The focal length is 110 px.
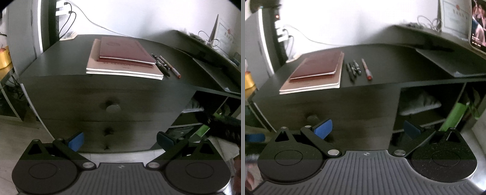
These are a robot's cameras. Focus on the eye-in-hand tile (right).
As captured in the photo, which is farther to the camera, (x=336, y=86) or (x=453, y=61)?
(x=453, y=61)

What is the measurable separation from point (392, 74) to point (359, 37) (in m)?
0.43

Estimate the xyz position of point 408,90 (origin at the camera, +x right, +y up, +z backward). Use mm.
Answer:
(225, 28, -607)

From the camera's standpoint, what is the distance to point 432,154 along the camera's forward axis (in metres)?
0.05

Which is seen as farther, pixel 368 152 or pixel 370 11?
pixel 370 11

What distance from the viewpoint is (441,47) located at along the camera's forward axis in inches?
20.88

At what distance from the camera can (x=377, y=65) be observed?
0.38m

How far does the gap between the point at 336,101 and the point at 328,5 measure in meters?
0.58

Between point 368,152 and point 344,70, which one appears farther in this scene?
point 344,70

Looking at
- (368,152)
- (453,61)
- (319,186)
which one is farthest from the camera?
(453,61)

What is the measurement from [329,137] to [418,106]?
442 millimetres

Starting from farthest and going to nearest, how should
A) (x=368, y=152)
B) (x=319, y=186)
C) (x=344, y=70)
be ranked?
(x=344, y=70) > (x=368, y=152) > (x=319, y=186)

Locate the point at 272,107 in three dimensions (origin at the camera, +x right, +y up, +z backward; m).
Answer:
(-0.352, -0.045, -0.302)

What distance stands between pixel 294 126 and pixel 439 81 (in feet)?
1.84

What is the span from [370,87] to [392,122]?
0.19m

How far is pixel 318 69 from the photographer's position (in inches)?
11.74

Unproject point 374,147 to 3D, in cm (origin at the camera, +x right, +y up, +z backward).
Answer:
(3.4, -27.1, -54.2)

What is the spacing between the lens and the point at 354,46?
62.3 cm

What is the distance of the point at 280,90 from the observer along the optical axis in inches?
9.84

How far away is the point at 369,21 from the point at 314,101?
1.810ft

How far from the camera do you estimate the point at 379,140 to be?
0.49 metres

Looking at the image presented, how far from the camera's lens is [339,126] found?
1.286 feet

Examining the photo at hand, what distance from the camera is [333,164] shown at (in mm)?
47
